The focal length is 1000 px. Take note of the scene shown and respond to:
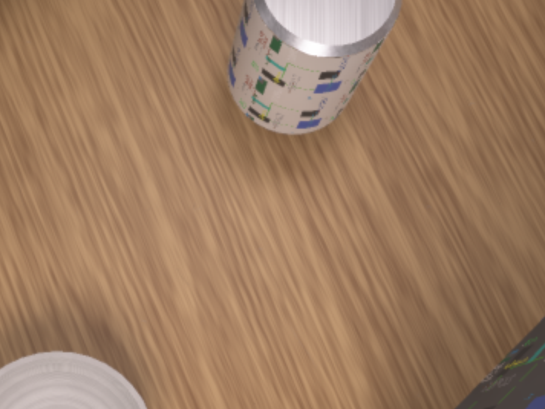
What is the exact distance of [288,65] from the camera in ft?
1.628

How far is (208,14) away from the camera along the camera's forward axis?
0.595 metres

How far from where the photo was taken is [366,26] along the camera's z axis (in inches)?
19.03

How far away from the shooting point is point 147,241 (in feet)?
1.802

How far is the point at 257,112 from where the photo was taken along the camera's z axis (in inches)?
22.11

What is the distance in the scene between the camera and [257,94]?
542 mm
